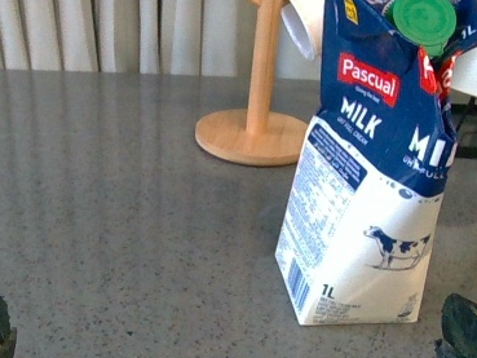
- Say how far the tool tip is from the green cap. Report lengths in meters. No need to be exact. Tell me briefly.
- The distance separating the green cap from the fingertips is 0.20 meters.
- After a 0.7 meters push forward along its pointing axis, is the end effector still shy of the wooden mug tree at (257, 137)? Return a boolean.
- false
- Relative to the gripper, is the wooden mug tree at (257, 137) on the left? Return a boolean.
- false
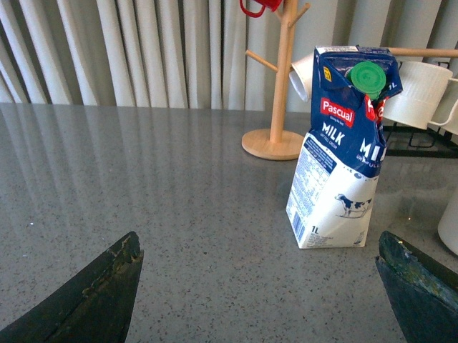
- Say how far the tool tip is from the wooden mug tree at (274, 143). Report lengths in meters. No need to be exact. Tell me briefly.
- The distance separating the wooden mug tree at (274, 143) from the fingertips is 0.44 meters.
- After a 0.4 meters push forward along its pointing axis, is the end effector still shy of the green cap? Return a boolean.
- false
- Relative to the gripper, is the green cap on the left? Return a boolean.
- false
